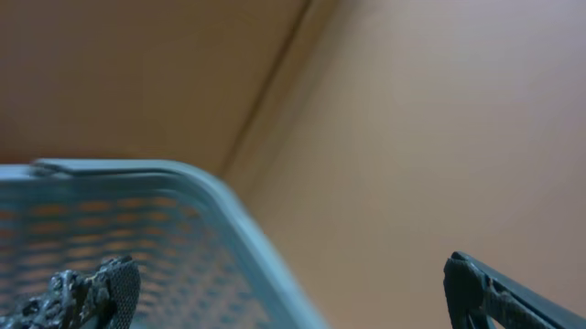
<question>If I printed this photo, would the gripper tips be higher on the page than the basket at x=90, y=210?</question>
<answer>no</answer>
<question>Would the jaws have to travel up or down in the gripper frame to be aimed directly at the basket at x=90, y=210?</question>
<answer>down</answer>
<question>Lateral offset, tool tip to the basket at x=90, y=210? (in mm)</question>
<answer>205 mm left</answer>
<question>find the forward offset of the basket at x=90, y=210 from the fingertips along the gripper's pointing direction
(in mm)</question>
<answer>175 mm</answer>
